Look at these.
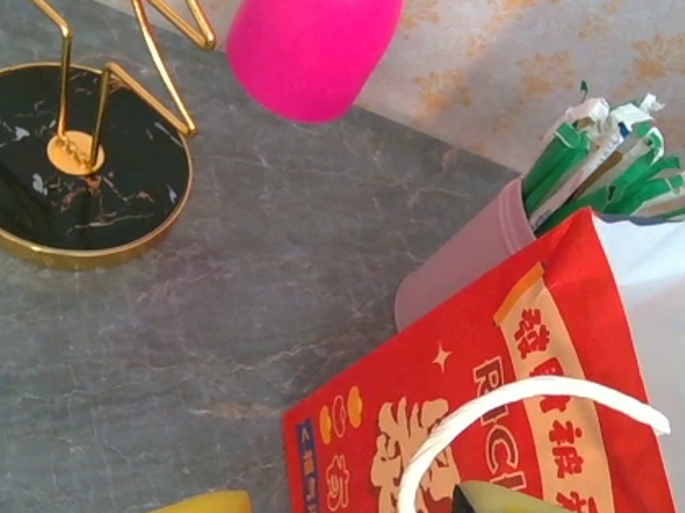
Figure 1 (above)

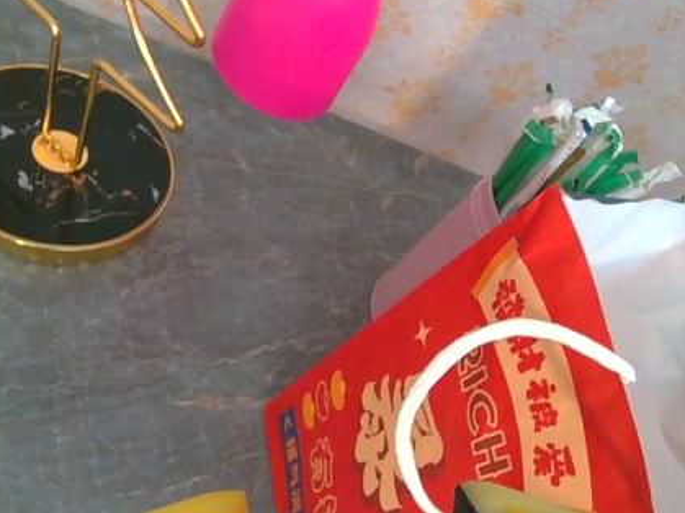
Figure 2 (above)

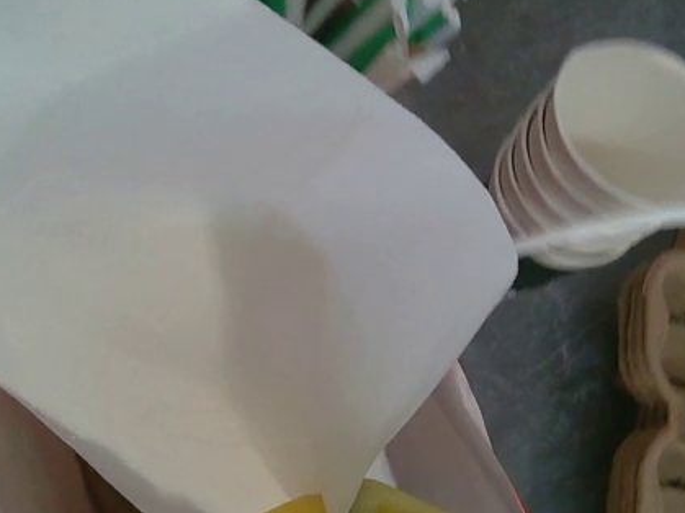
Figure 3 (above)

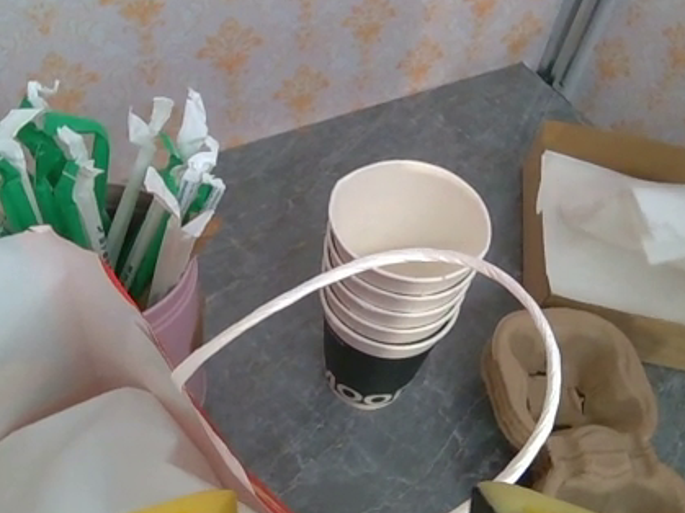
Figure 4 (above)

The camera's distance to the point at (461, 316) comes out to 0.529 metres.
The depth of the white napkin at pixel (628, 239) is 0.557 metres.
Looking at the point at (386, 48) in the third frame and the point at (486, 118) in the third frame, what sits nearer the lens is the point at (386, 48) in the third frame.
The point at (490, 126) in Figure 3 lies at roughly 0.494 metres from the camera.
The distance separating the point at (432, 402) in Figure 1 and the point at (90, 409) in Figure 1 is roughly 0.215 metres.
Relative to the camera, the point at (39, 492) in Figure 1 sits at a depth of 0.344 metres.
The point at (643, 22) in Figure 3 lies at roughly 0.567 metres from the camera.
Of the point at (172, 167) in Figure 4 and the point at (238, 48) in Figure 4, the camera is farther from the point at (238, 48) in Figure 4.
